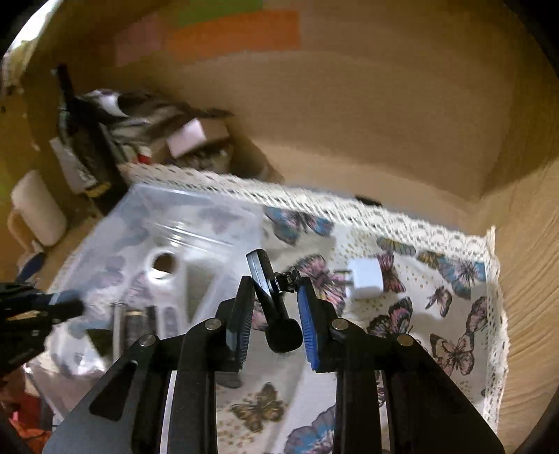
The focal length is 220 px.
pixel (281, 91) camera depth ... 25.6 centimeters
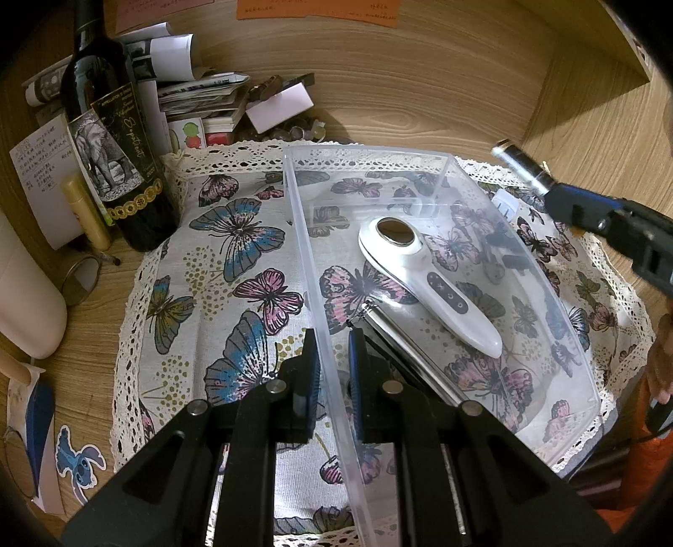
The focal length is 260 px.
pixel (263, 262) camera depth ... 20.7 centimeters
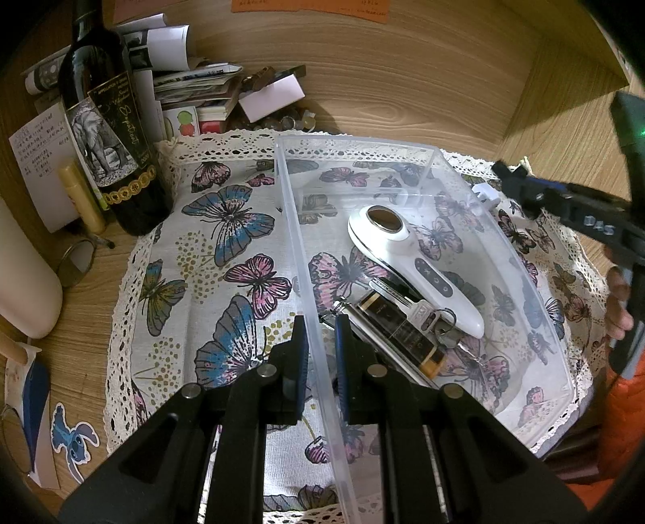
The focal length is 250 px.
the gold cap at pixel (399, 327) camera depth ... 16.6 centimeters
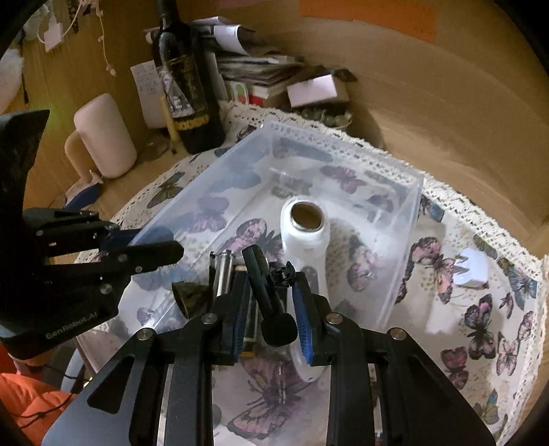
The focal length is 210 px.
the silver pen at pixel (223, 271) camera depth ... 17.1 centimeters
